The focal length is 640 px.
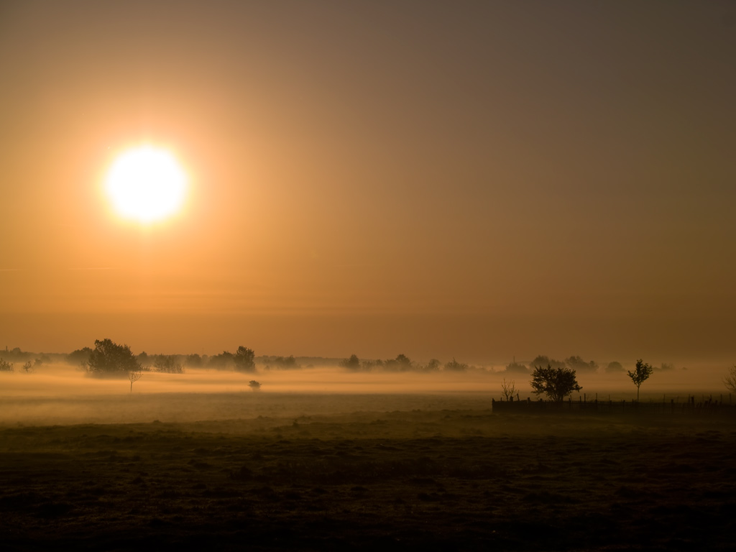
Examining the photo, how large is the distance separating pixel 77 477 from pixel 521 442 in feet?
98.9

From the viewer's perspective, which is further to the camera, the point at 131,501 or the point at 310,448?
the point at 310,448

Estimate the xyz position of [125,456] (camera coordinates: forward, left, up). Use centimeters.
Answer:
(4072, 1537, -1141)

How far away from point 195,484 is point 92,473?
6887 millimetres

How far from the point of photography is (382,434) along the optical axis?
5484 centimetres

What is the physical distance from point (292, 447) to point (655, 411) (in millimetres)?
46846

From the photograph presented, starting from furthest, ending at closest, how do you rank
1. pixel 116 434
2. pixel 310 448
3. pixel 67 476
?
pixel 116 434, pixel 310 448, pixel 67 476

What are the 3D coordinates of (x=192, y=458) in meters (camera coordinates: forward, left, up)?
(39.47, 10.80, -11.24)

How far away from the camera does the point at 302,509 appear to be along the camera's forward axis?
2591cm

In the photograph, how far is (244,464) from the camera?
122 ft

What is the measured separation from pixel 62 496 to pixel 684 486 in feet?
93.6

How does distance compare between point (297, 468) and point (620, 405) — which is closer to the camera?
point (297, 468)

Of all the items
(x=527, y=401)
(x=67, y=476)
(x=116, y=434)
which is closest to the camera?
(x=67, y=476)

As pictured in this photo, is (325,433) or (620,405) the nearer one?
(325,433)

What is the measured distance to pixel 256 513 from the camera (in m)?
25.0

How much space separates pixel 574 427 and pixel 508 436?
10.1 metres

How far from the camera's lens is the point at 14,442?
1884 inches

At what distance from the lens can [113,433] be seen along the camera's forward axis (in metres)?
53.6

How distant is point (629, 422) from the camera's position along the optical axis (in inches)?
2496

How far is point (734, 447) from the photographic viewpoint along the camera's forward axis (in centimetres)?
4322

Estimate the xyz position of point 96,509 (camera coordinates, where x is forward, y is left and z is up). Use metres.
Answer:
(25.34, 10.70, -9.23)

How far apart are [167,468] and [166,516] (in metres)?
12.3

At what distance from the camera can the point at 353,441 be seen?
48.2 meters
